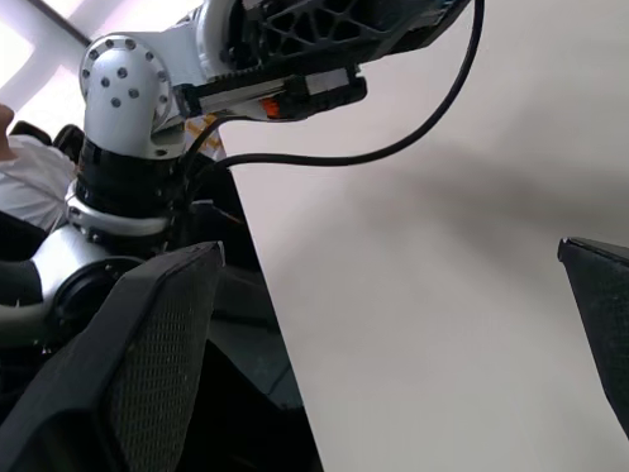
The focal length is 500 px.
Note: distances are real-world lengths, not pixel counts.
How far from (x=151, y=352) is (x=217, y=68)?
0.171m

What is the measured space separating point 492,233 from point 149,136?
20.7cm

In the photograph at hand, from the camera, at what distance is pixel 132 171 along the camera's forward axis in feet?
1.012

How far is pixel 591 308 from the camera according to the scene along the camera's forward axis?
0.295 feet

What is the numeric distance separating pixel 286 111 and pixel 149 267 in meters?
0.146

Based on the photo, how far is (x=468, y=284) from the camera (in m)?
0.275

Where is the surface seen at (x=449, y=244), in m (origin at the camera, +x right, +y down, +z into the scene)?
(0.082, 0.005, 0.299)

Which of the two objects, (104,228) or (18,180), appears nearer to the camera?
(104,228)

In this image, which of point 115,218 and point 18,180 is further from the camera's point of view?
point 18,180

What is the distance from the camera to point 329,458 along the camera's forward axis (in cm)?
27.7

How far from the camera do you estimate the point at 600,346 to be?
8.8 cm

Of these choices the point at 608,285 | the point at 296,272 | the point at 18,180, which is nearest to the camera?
the point at 608,285

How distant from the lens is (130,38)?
270 millimetres

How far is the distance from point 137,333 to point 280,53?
0.138 metres

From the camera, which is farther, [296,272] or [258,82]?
[296,272]

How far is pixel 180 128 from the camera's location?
30.7 centimetres

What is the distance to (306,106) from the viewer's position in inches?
8.31

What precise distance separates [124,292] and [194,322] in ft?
0.051

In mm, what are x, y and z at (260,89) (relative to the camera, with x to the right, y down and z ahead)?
(-22, -59, 199)

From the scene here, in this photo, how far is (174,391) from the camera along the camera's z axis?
0.078m

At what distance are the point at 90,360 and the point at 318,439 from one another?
0.251m

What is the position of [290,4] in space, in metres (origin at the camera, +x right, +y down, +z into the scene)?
(-0.009, -0.083, 0.174)

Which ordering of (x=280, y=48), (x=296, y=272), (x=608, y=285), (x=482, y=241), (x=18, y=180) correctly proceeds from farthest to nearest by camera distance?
1. (x=18, y=180)
2. (x=296, y=272)
3. (x=482, y=241)
4. (x=280, y=48)
5. (x=608, y=285)
